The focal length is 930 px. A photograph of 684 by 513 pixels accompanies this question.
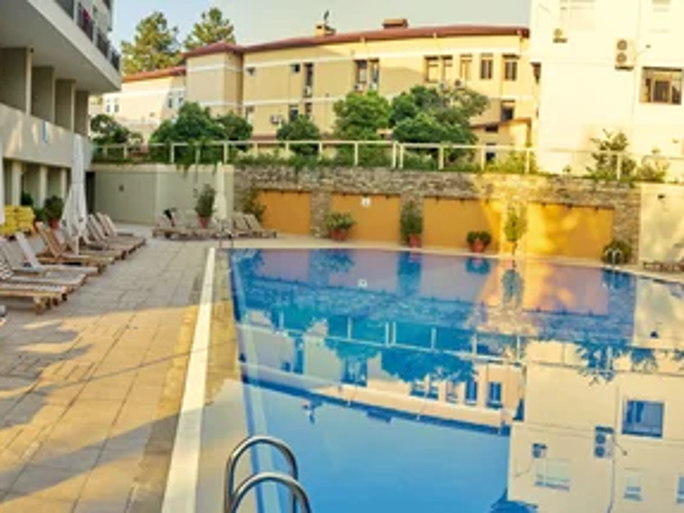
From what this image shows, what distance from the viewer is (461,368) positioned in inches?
441

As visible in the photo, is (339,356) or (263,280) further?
(263,280)

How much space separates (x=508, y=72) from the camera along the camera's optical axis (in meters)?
47.4

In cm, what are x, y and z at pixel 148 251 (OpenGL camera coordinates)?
(-479, 12, -2468)

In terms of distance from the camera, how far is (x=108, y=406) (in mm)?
7333

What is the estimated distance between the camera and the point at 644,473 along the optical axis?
23.1ft

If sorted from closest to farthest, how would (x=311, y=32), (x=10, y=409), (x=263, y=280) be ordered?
(x=10, y=409), (x=263, y=280), (x=311, y=32)

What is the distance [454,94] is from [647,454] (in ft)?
127

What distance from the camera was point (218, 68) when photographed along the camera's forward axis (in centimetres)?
5669

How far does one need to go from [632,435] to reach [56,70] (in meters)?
25.6

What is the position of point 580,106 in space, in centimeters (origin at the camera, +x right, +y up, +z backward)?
(850, 540, -3269)

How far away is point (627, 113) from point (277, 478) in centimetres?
3052

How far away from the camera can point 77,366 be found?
8790 millimetres

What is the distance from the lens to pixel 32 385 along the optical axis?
7.93 m

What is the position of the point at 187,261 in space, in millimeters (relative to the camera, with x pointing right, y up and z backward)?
(-3496, -109, -22336)

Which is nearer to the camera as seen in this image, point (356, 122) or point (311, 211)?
point (311, 211)

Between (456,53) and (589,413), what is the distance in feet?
135

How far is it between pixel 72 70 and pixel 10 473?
26.3 meters

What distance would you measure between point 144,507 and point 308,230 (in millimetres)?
29655

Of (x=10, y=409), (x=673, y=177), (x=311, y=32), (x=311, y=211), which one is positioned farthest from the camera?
(x=311, y=32)

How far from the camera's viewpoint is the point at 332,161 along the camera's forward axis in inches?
1325

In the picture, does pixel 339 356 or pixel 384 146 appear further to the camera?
pixel 384 146

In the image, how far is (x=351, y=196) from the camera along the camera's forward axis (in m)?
33.5
